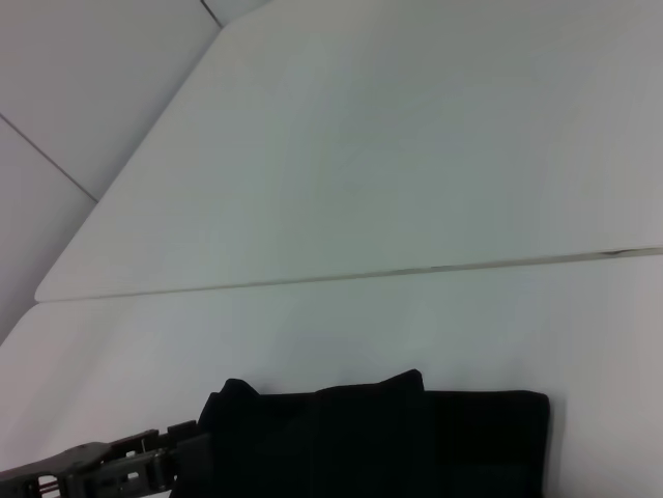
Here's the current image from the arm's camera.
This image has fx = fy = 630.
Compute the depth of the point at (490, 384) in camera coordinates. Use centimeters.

34.5 cm

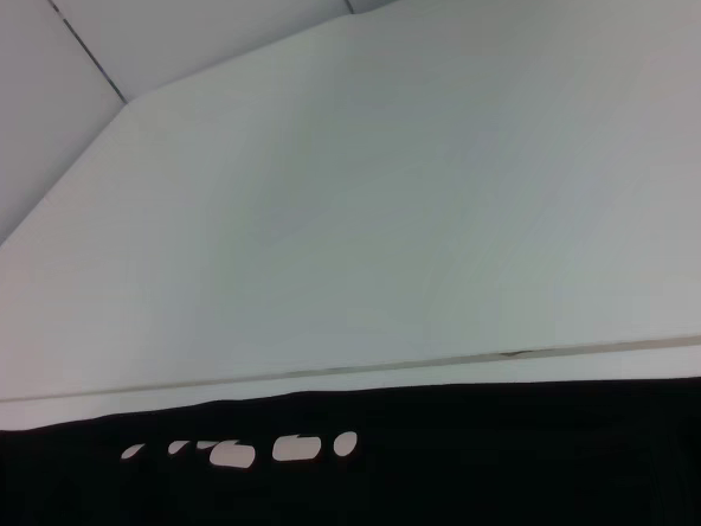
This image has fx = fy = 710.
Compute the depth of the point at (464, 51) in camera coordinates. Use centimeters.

68.2 cm

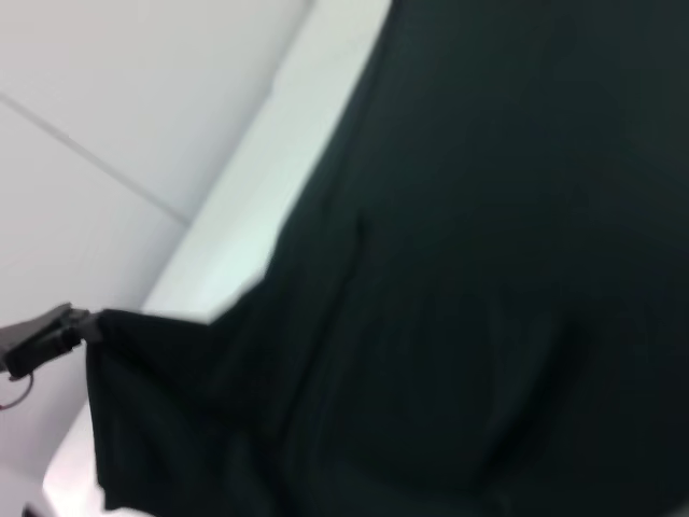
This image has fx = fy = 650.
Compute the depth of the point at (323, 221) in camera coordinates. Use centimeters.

58.5 cm

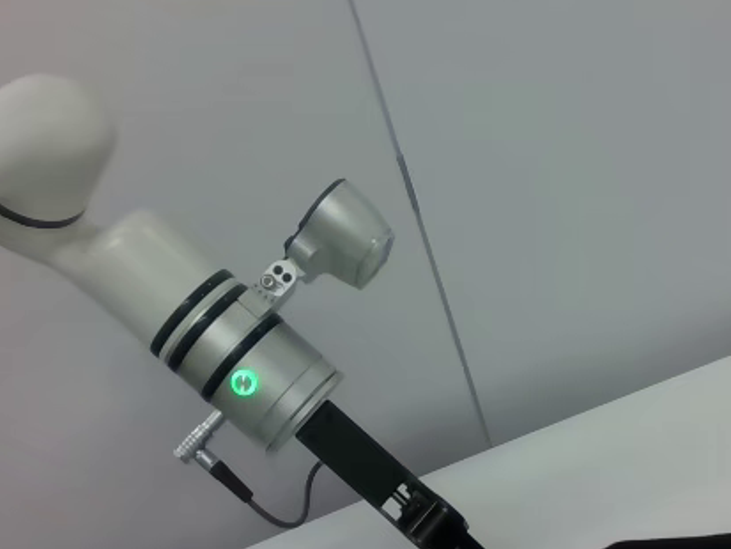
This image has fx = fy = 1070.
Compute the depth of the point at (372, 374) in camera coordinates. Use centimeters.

86.6 cm

